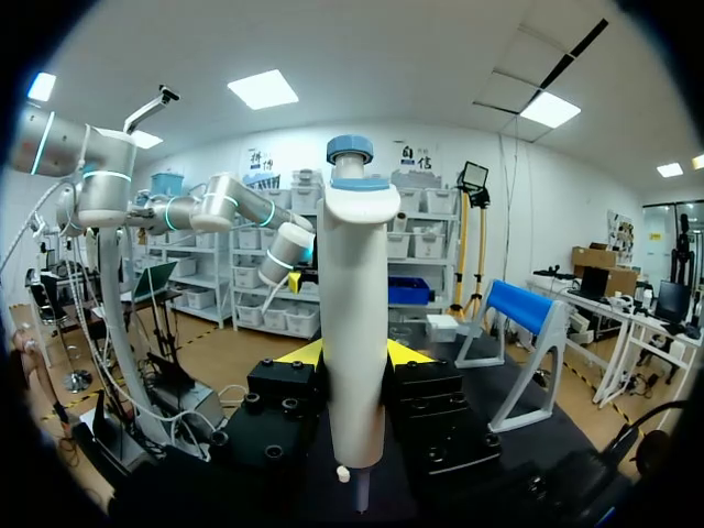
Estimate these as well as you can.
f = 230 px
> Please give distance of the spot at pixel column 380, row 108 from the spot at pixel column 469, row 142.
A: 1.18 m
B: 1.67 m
A: 1.18 m
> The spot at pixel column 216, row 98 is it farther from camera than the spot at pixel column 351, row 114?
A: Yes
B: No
B: No
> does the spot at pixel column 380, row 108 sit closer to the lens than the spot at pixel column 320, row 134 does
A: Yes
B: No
A: Yes
